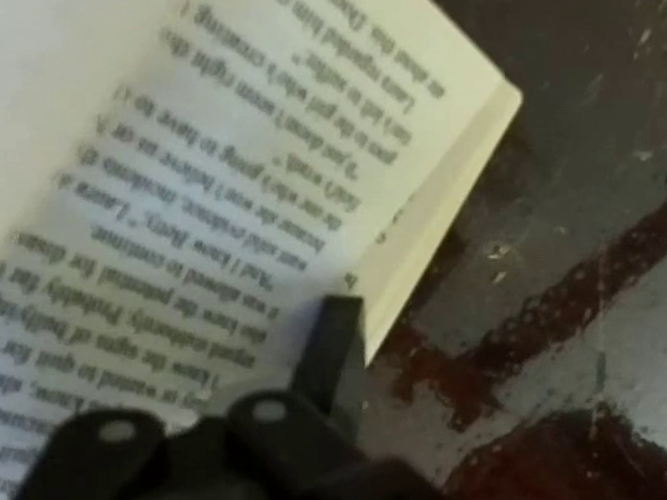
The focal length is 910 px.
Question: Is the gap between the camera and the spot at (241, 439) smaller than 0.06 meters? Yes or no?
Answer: no

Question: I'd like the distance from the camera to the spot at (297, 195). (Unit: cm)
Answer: It's about 18.2 centimeters away.

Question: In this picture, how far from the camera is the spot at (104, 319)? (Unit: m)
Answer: Estimated at 0.172 meters.

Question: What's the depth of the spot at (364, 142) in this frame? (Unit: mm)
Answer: About 185 millimeters.

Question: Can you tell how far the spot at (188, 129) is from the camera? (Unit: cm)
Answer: About 16.7 centimeters from the camera.

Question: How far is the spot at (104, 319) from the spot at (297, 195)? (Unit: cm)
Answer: I get 4.4 centimeters.

